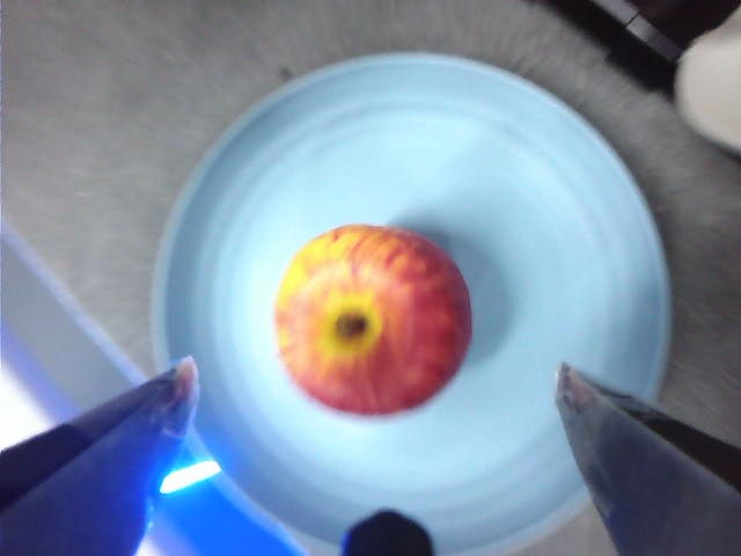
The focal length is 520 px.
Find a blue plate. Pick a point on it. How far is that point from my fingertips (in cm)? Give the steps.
Where the fingertips would meet: pixel (379, 377), depth: about 13.4 cm
Blue plate: pixel (556, 209), depth: about 21.1 cm
Ahead = object depth - fingertip depth = 21.1 - 13.4 = 7.7 cm
Right of the fingertips: about 7.1 cm
Down from the fingertips: about -5.3 cm
Total distance = sqrt(ahead^2 + right^2 + down^2) = sqrt(7.7^2 + 7.1^2 + (-5.3)^2) = 11.7 cm
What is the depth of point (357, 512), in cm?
22.1
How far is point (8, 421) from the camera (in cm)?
25.6
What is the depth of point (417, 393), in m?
0.16
